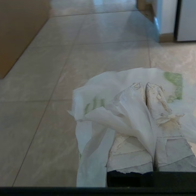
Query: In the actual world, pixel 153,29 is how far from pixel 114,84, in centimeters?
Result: around 141.9 cm
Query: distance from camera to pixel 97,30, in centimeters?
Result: around 161.5 cm
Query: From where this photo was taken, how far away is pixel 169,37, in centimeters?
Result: around 126.0 cm
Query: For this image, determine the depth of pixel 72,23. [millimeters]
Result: around 1813 mm
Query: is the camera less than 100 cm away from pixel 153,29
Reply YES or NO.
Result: NO
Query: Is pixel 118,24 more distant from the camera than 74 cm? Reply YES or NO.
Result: YES
